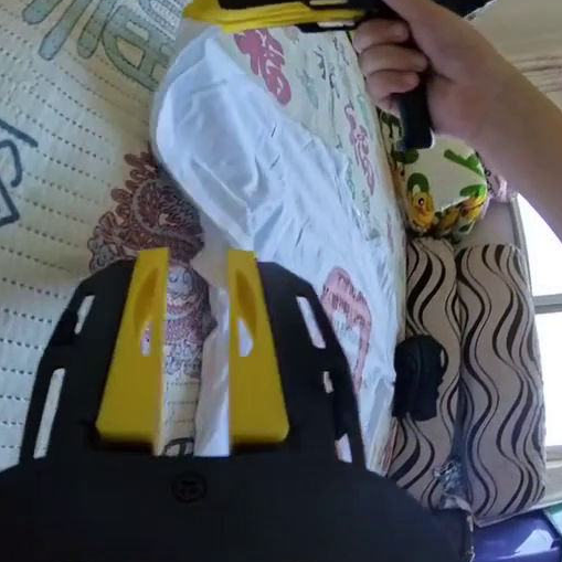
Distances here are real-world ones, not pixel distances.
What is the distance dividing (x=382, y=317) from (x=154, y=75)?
87.2cm

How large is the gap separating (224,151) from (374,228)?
2.246 ft

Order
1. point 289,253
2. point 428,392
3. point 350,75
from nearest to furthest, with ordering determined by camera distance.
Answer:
point 289,253 → point 350,75 → point 428,392

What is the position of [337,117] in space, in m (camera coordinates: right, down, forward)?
(0.156, -0.391, 0.703)

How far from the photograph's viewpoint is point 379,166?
1133mm

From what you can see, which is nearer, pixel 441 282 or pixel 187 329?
pixel 187 329

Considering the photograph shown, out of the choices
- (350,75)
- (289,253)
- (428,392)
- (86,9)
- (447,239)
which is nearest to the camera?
(86,9)

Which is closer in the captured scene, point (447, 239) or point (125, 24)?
point (125, 24)

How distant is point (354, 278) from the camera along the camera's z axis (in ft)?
2.247

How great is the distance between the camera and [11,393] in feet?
0.446

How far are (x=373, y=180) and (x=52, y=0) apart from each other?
0.968 m

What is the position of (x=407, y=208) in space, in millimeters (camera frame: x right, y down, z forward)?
(642, -338, 1484)

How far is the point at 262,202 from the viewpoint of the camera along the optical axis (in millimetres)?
375

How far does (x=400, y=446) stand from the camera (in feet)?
4.404

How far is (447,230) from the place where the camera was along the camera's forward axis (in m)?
1.675

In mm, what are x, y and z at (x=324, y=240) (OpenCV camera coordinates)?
(76, -69, 542)

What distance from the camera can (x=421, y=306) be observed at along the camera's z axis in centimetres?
148.7

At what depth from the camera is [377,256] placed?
2.934 ft

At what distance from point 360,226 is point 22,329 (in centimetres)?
71.7

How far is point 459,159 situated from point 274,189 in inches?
49.22

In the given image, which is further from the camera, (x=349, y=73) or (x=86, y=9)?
(x=349, y=73)

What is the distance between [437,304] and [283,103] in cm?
133.4

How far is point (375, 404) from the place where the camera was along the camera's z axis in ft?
2.947
